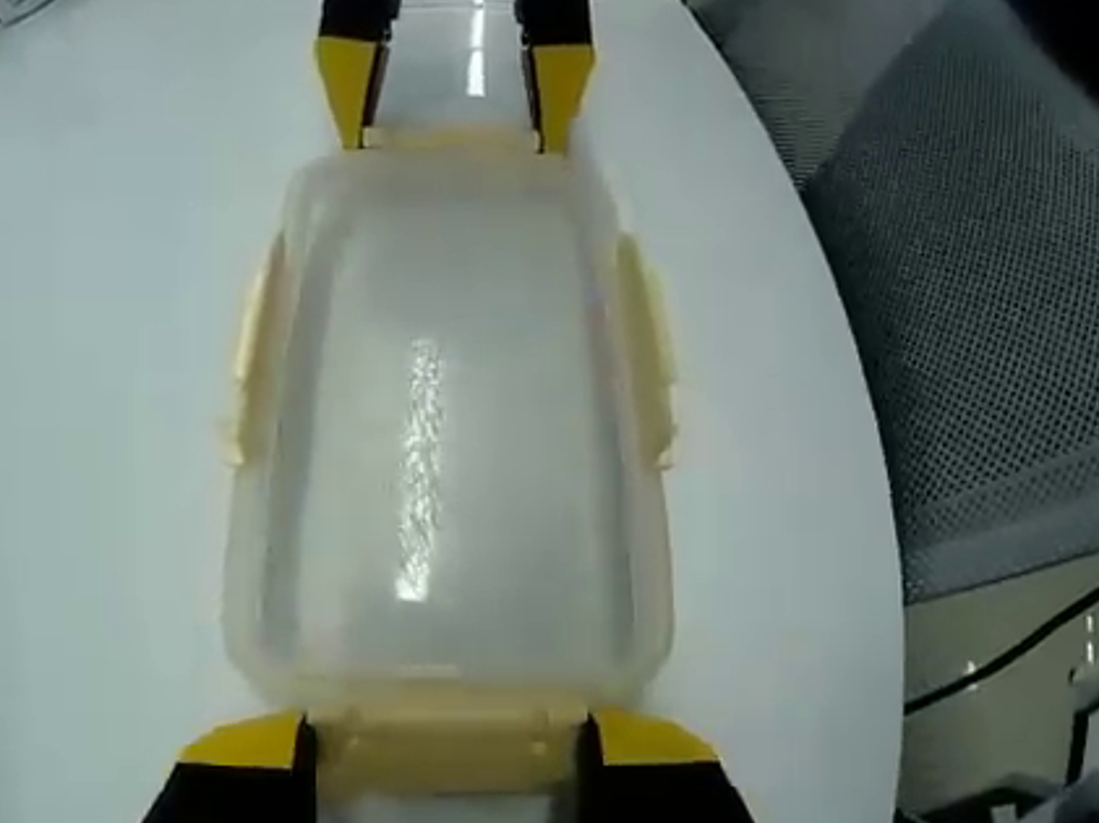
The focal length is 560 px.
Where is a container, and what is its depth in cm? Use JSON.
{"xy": [458, 427], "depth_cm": 14.5}
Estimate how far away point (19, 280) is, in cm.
19.6
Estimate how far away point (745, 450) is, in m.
0.166
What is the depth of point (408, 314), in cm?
15.8
